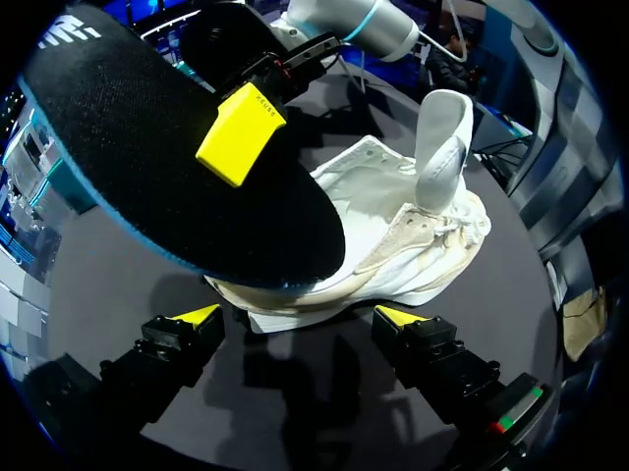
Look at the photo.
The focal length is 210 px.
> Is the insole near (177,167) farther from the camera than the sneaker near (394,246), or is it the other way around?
I think the sneaker.
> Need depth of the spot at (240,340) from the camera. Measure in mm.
Estimated at 165 millimetres.
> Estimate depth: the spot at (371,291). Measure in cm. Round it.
Roughly 12 centimetres.
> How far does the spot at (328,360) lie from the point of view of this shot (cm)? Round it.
Maybe 16 centimetres.
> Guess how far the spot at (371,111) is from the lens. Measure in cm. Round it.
Maybe 38 centimetres.
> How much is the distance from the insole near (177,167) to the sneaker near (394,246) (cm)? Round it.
Somewhere around 11 centimetres.
